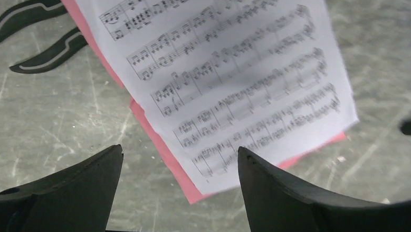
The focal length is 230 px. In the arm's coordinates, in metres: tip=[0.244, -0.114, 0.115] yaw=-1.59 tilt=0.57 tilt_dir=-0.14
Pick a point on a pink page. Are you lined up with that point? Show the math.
Pink page: at (185, 182)
Where the gripper would land: (176, 109)
Error right in the picture ≈ 0.011 m
Error up in the picture ≈ -0.095 m
Picture right, in the arm's axes = (cos(yaw), sin(yaw)) = (cos(-1.59), sin(-1.59)) = (-0.019, -1.000)
Picture up, in the arm's axes = (-sin(yaw), cos(yaw)) = (1.000, -0.019)
Move = error right × picture right + error up × picture up = 0.011 × (-0.019, -1.000) + (-0.095) × (1.000, -0.019) = (-0.095, -0.009) m
Target = tip + move = (0.244, -0.114) + (-0.095, -0.009) = (0.149, -0.123) m
Distance to move = √((-0.095)² + (-0.009)²) = 0.095 m
Lined up (within 0.02 m)? 0.095 ≥ 0.02, so no
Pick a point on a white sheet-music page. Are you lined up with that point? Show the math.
White sheet-music page: at (229, 76)
Where the gripper would land: (176, 109)
Error right in the picture ≈ 0.056 m
Error up in the picture ≈ 0.036 m
Picture right, in the arm's axes = (cos(yaw), sin(yaw)) = (cos(-1.59), sin(-1.59)) = (-0.019, -1.000)
Picture up, in the arm's axes = (-sin(yaw), cos(yaw)) = (1.000, -0.019)
Move = error right × picture right + error up × picture up = 0.056 × (-0.019, -1.000) + 0.036 × (1.000, -0.019) = (0.035, -0.057) m
Target = tip + move = (0.244, -0.114) + (0.035, -0.057) = (0.279, -0.171) m
Distance to move = √(0.035² + (-0.057)²) = 0.067 m
Lined up (within 0.02 m)? 0.067 ≥ 0.02, so no
